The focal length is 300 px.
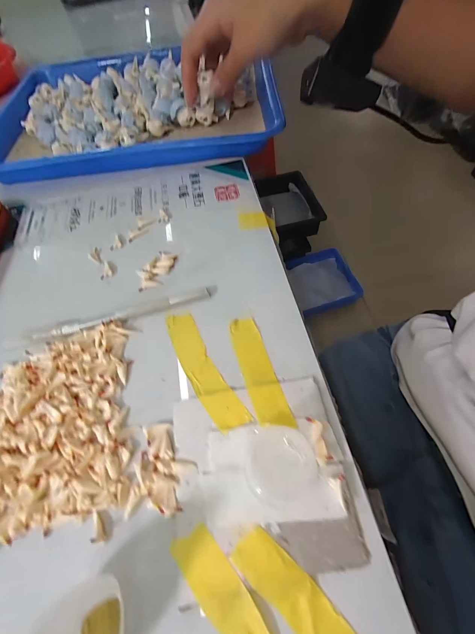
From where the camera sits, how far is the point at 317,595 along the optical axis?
0.136 metres

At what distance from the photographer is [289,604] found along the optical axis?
5.32 inches

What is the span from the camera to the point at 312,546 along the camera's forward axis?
0.143 m

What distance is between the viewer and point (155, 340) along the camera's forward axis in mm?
214

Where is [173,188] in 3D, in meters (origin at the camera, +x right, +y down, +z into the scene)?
(-0.065, -0.130, 0.301)

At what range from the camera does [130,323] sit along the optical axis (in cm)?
22.2

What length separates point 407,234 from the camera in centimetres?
139.9

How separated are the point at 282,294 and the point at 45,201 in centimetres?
26.8

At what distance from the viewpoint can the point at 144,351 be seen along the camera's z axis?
210mm

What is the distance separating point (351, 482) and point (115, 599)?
12.5cm

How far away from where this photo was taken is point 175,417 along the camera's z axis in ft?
0.598

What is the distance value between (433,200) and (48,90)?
1.482 metres

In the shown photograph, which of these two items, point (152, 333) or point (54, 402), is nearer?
point (54, 402)

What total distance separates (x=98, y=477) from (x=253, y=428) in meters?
0.091

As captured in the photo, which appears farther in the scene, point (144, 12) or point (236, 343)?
point (144, 12)

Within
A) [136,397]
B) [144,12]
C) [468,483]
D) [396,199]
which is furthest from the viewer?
[396,199]

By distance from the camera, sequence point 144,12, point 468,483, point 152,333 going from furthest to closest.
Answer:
point 144,12, point 468,483, point 152,333

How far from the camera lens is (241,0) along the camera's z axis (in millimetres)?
239

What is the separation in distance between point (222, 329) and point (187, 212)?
0.439ft

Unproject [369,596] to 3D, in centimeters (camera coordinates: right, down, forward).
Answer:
(5.9, 12.5, 13.4)

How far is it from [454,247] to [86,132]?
1.392 meters

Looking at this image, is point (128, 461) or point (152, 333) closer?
point (128, 461)

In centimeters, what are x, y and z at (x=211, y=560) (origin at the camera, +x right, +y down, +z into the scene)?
(-1.3, 11.7, 14.3)
